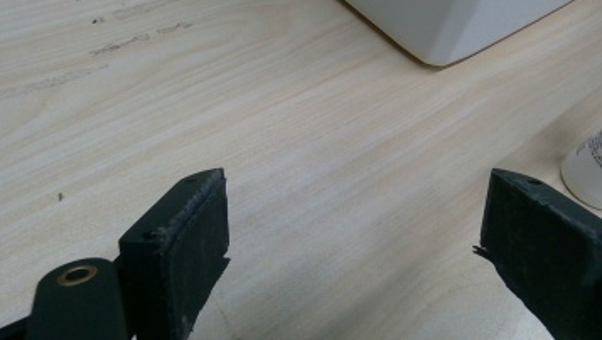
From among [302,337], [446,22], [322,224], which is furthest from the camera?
[446,22]

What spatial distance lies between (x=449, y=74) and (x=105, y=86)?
17.5 cm

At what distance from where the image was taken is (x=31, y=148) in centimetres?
15.5

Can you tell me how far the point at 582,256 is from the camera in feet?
0.203

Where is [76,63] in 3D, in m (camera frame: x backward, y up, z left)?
(-0.182, 0.052, 0.108)

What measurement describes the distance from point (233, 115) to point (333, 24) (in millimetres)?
88

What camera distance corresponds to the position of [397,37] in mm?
198

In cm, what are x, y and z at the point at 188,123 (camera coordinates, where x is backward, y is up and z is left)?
(-16.7, 2.1, 5.0)

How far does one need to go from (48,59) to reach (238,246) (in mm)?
135

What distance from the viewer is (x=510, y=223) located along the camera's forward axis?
77mm

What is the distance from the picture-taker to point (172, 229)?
70 mm

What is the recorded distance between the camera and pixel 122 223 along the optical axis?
140 millimetres

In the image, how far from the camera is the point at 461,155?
167mm

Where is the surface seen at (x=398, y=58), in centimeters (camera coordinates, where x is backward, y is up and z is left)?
(-20.0, 6.3, -5.5)

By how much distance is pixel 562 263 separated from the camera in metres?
0.066

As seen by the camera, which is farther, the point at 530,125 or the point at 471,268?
the point at 530,125

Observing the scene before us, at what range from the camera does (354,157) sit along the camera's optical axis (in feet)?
0.534

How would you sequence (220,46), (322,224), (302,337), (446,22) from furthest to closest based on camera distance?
(220,46) > (446,22) > (322,224) > (302,337)

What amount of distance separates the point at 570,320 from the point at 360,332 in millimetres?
73

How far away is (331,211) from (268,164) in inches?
1.33

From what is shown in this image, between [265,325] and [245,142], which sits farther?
[245,142]

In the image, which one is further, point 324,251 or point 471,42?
point 471,42

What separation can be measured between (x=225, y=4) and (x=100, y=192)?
0.130 meters
